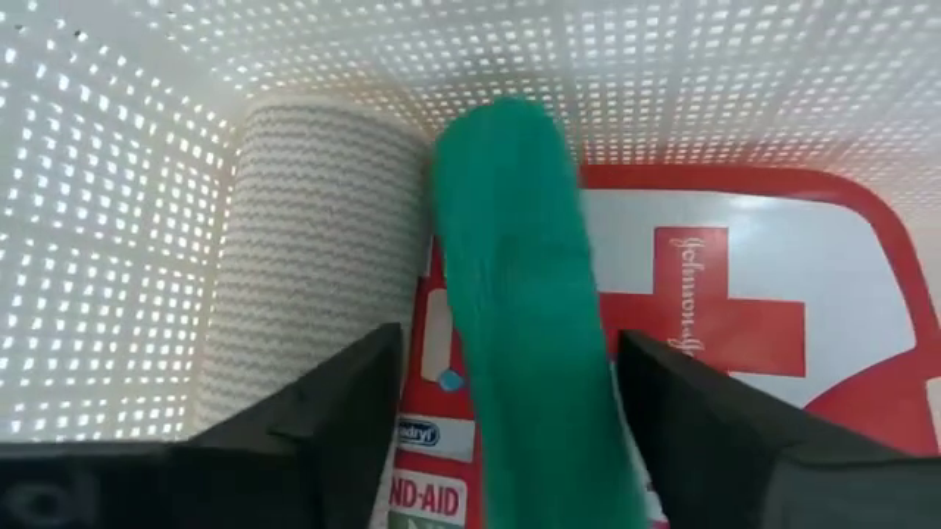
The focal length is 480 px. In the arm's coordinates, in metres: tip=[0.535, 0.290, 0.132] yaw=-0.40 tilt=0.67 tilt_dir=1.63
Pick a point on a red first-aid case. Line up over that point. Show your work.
Red first-aid case: pixel (735, 307)
Where the gripper would land: (517, 351)
Offset right in the image ≈ 0.050 m
Offset up in the image ≈ 0.011 m
Image right, in the arm's axes = (cos(yaw), sin(yaw)) = (cos(-0.40), sin(-0.40)) = (0.921, -0.389)
Image up, in the arm's axes = (-sin(yaw), cos(yaw)) = (0.389, 0.921)
Move = offset right × image right + offset up × image up = 0.050 × (0.921, -0.389) + 0.011 × (0.389, 0.921) = (0.050, -0.009) m
Target = tip + move = (0.535, 0.290) + (0.050, -0.009) = (0.585, 0.281) m
Length of the move = √(0.050² + (-0.009)²) = 0.051 m
Lined up before the move (within 0.02 m)? 0.051 ≥ 0.02, so no
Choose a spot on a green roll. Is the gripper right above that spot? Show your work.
Green roll: pixel (524, 294)
Where the gripper would land: (517, 351)
Offset right in the image ≈ 0.005 m
Offset up in the image ≈ 0.011 m
Image right, in the arm's axes = (cos(yaw), sin(yaw)) = (cos(-0.40), sin(-0.40)) = (0.921, -0.389)
Image up, in the arm's axes = (-sin(yaw), cos(yaw)) = (0.389, 0.921)
Move = offset right × image right + offset up × image up = 0.005 × (0.921, -0.389) + 0.011 × (0.389, 0.921) = (0.009, 0.008) m
Target = tip + move = (0.535, 0.290) + (0.009, 0.008) = (0.544, 0.298) m
Length of the move = √(0.009² + 0.008²) = 0.012 m
Lined up (within 0.02 m)? 0.012 < 0.02, so yes
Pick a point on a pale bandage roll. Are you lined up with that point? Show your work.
Pale bandage roll: pixel (318, 252)
Where the gripper would land: (517, 351)
Offset right in the image ≈ -0.046 m
Offset up in the image ≈ 0.025 m
Image right, in the arm's axes = (cos(yaw), sin(yaw)) = (cos(-0.40), sin(-0.40)) = (0.921, -0.389)
Image up, in the arm's axes = (-sin(yaw), cos(yaw)) = (0.389, 0.921)
Move = offset right × image right + offset up × image up = -0.046 × (0.921, -0.389) + 0.025 × (0.389, 0.921) = (-0.033, 0.041) m
Target = tip + move = (0.535, 0.290) + (-0.033, 0.041) = (0.502, 0.331) m
Length of the move = √((-0.033)² + 0.041²) = 0.053 m
Lined up (within 0.02 m)? 0.053 ≥ 0.02, so no
